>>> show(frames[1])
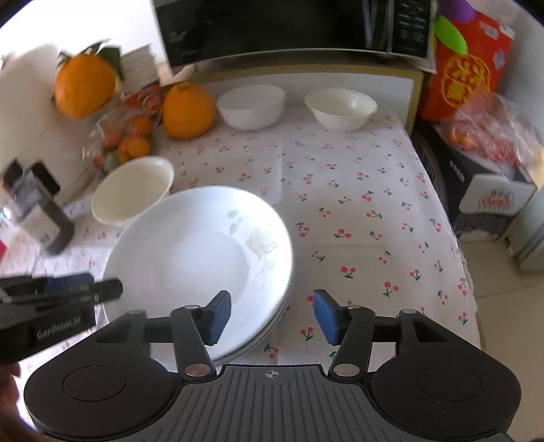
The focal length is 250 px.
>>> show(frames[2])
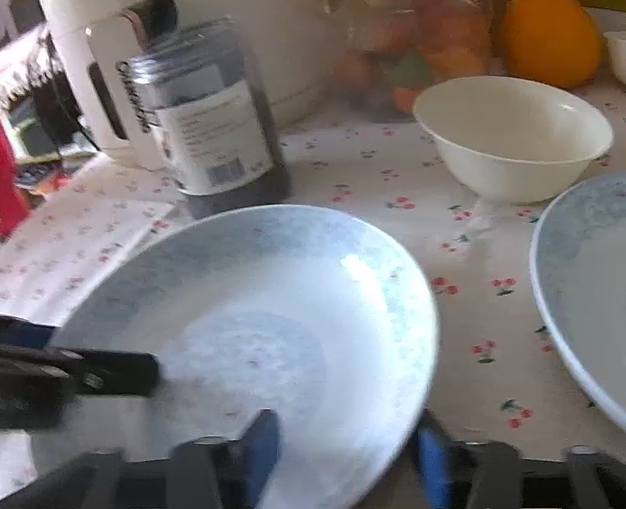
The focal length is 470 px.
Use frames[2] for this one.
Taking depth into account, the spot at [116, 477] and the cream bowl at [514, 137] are 0.301 m apart.
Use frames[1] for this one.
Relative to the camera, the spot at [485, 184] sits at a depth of 0.407 m.
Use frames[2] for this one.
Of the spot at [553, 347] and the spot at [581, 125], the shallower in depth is the spot at [553, 347].
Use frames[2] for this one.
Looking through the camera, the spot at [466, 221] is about 0.252 m away.
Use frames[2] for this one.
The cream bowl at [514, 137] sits 0.294 m from the camera.
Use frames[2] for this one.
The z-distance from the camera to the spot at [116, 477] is 0.073 m.
